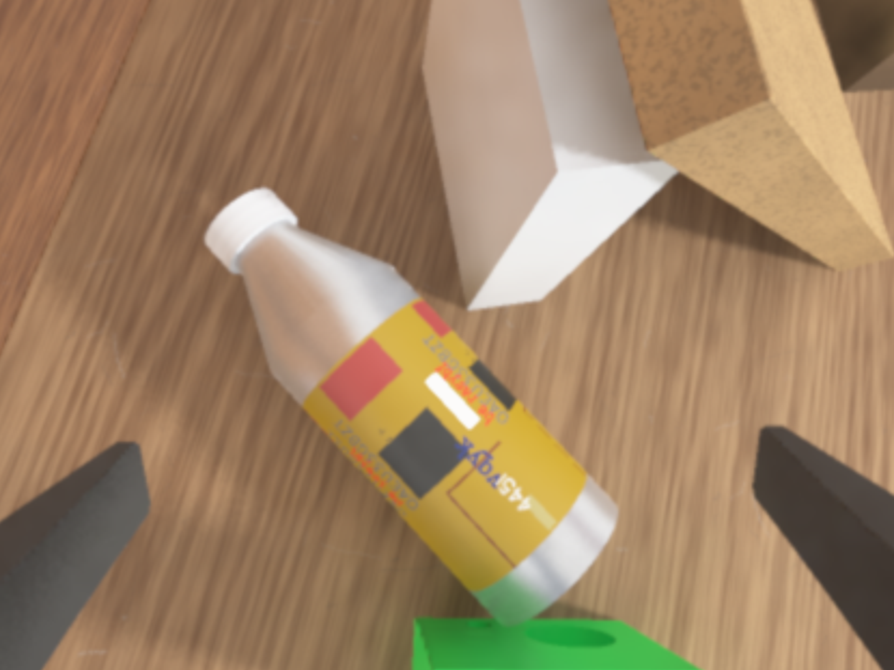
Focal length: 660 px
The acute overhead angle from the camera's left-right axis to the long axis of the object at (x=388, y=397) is 46°.
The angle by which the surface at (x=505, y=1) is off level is 90°.
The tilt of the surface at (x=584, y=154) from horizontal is 0°.
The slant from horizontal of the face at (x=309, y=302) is 26°.
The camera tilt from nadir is 13°.
